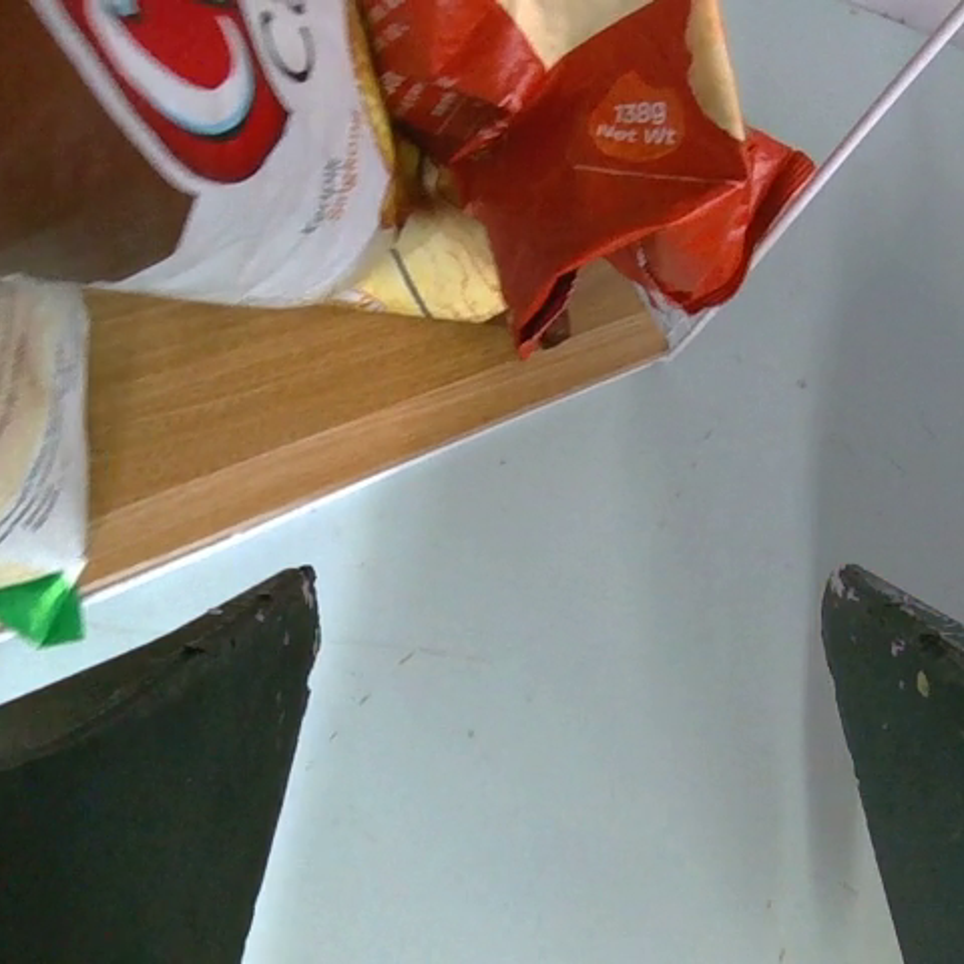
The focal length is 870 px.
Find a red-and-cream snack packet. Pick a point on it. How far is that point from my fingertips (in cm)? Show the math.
Where the fingertips would meet: pixel (567, 594), depth ≈ 14.9 cm
Red-and-cream snack packet: pixel (567, 99), depth ≈ 22.8 cm
Ahead = object depth - fingertip depth = 22.8 - 14.9 = 7.9 cm
Right of the fingertips ≈ -0.1 cm
Down from the fingertips ≈ -12.1 cm
Straight-line distance = sqrt(ahead^2 + right^2 + down^2) = sqrt(7.9^2 + (-0.1)^2 + (-12.1)^2) = 14.5 cm
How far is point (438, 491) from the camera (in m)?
0.327
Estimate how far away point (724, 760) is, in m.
0.331
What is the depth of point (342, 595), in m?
0.306
